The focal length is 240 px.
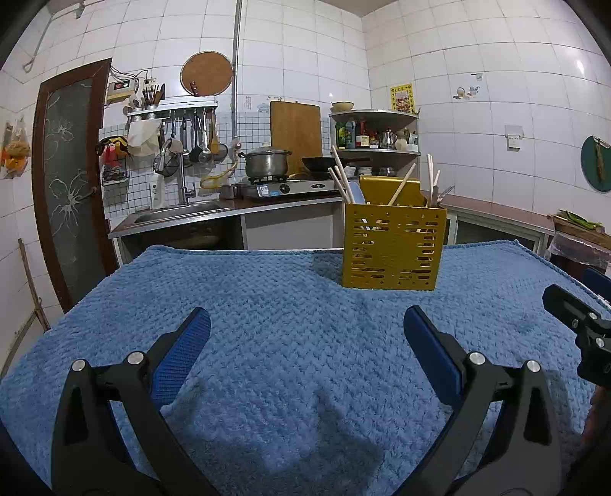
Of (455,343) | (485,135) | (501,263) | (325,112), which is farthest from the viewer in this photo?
(325,112)

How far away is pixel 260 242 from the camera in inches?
45.71

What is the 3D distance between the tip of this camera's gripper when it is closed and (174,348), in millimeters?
76

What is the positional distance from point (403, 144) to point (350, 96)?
0.694m

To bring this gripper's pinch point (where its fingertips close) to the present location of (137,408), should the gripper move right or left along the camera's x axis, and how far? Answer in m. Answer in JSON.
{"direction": "left", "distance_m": 0.047}

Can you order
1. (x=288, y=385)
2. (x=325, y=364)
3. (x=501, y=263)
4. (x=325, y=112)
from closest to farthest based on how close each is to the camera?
(x=288, y=385) → (x=325, y=364) → (x=501, y=263) → (x=325, y=112)

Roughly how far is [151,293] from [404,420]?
385 millimetres

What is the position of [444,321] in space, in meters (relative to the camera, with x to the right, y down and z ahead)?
(0.178, 0.100, 0.251)

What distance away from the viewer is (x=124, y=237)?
2.592ft

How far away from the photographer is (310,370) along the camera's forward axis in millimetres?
201

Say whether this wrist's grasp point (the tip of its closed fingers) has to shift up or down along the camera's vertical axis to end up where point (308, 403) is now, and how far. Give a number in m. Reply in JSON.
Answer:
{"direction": "down", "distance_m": 0.099}

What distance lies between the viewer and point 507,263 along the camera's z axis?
391mm

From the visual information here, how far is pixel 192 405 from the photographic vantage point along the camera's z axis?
5.94 inches

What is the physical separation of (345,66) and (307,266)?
84.43 inches

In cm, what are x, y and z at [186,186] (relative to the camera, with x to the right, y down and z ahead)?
(-70.4, -33.5, 124.3)

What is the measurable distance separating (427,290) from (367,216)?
0.156 meters

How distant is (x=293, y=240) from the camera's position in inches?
50.21

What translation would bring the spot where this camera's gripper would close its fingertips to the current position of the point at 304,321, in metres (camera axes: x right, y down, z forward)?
(0.000, 0.060, 0.147)

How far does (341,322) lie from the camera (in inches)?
10.69

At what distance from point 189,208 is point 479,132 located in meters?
1.952

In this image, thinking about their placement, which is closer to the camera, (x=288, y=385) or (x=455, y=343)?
(x=455, y=343)

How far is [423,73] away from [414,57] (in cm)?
18.6

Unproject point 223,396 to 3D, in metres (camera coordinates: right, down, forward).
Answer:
(-0.072, 0.135, 0.166)

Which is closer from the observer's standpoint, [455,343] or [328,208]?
[455,343]

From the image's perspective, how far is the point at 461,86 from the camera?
3.818 ft

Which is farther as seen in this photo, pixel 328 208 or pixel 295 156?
pixel 295 156

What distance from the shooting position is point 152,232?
891 mm
